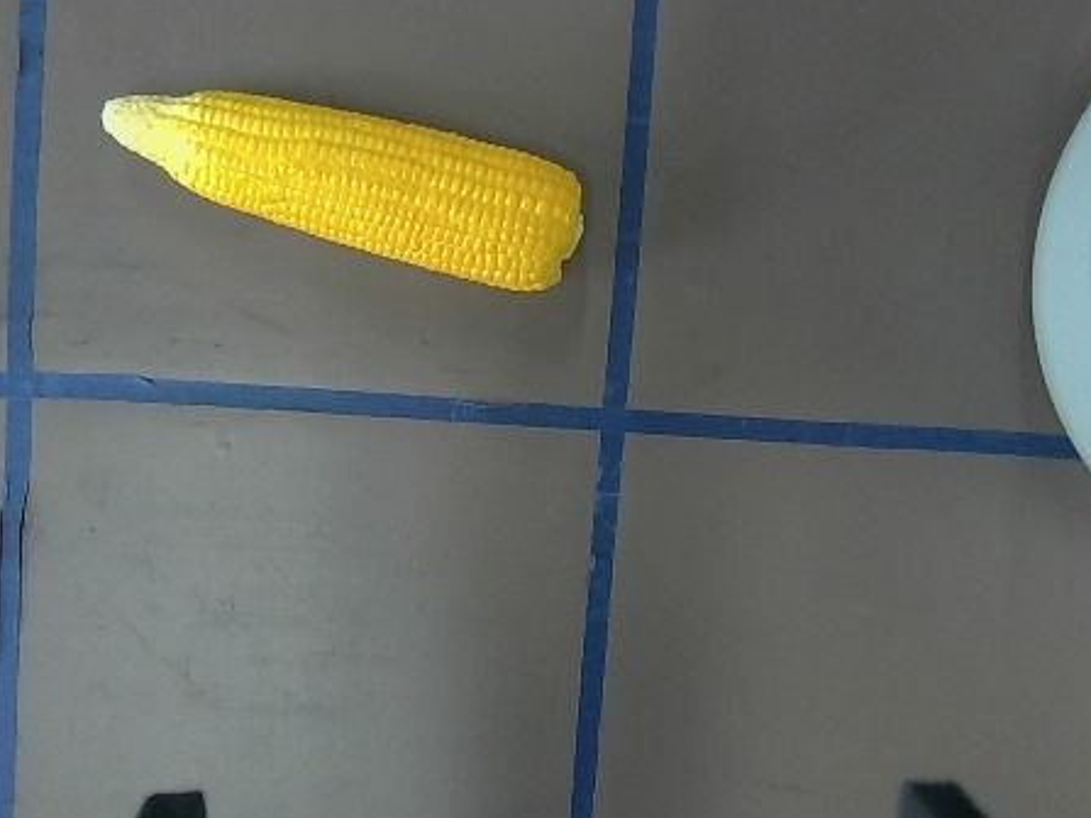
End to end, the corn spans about 18.2 centimetres.
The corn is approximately 4.7 centimetres in width.
